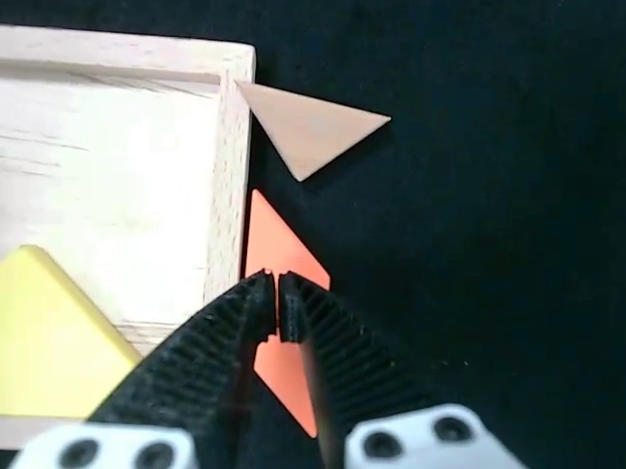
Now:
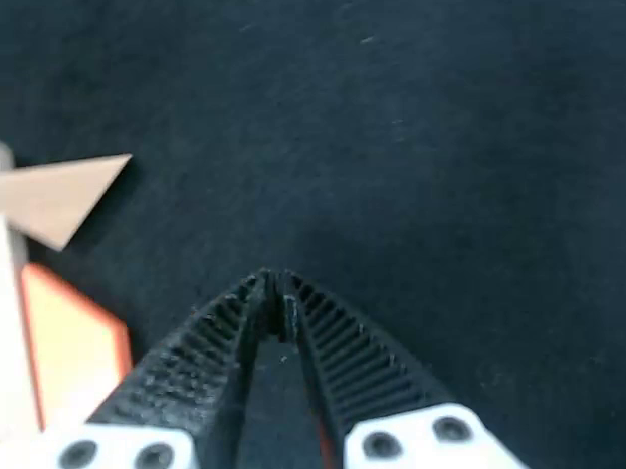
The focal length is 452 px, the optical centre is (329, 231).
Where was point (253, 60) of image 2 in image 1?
[537, 68]
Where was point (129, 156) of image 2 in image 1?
[387, 118]
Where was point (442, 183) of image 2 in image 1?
out of view
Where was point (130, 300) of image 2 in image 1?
[337, 255]
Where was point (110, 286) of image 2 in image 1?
[324, 235]
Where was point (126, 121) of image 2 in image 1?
[394, 80]
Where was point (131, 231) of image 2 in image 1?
[361, 190]
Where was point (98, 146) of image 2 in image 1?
[360, 94]
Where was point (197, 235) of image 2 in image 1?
[420, 219]
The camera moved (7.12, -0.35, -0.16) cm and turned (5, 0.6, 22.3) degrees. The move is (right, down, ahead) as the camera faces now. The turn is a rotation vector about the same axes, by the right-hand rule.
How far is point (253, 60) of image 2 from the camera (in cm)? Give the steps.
Match in image 1: (537, 68)
Lens distortion: small
Corrected for the turn = (537, 68) rotated by (-5, -0.6, -22.3) degrees = (458, 48)
Shift in x = 458 - 253 = 205 px
Pixels from centre = 458 - 329 = 129 px
Depth = (focal length · move right - pixels from centre · move ahead) / shift = (452 · 7.12 - 129 · (-0.16)) / 205 = (3218.24 - (-20.64)) / 205 = 3238.88 / 205 = 15.8 cm
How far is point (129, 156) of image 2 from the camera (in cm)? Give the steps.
Match in image 1: (387, 118)
Lens distortion: small
Corrected for the turn = (387, 118) rotated by (-5, -0.6, -22.3) degrees = (342, 146)
Shift in x = 342 - 129 = 213 px
Pixels from centre = 342 - 329 = 13 px
Depth = (focal length · move right - pixels from centre · move ahead) / shift = (452 · 7.12 - 13 · (-0.16)) / 213 = (3218.24 - (-2.08)) / 213 = 3220.32 / 213 = 15.1 cm
